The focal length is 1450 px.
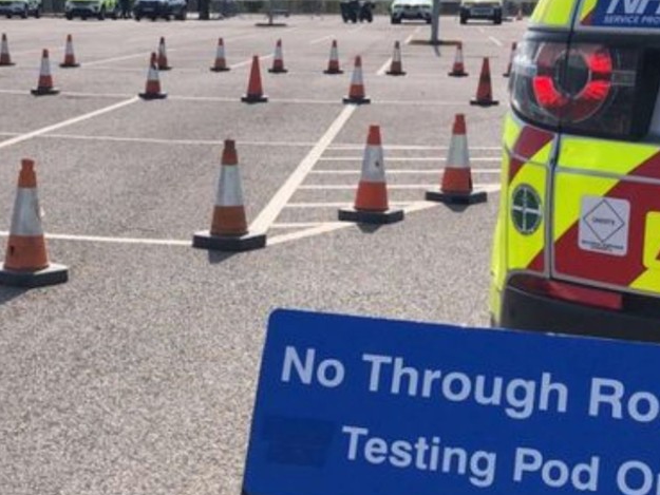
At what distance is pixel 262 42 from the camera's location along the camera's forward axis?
130 ft

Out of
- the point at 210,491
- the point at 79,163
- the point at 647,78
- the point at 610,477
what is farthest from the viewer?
the point at 79,163

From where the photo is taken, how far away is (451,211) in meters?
10.3

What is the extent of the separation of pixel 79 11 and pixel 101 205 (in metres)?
52.6

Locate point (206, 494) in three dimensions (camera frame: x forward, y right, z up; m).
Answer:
(4.51, -0.38, -0.77)

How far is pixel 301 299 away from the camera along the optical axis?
7.28m

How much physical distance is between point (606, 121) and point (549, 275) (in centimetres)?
39

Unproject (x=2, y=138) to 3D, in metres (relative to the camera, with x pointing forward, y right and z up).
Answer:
(14.15, -3.21, 1.07)

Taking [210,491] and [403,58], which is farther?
[403,58]

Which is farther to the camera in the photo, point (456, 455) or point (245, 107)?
point (245, 107)

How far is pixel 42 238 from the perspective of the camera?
7.63 metres

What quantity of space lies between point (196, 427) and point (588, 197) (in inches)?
88.5

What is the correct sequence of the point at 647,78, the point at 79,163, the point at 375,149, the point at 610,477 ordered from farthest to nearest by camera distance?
the point at 79,163, the point at 375,149, the point at 647,78, the point at 610,477

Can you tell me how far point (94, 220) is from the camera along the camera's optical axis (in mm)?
9557

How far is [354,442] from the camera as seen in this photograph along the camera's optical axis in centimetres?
243

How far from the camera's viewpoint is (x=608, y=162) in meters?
3.31

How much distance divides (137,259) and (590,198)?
5254 millimetres

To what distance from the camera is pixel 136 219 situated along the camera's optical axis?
967 centimetres

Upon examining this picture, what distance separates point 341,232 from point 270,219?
0.74 meters

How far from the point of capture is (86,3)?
6083cm

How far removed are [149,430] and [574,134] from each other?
2.30 meters

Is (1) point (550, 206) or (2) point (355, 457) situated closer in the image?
(2) point (355, 457)

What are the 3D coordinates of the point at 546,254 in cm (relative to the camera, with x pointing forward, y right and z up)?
(344, 51, -2)
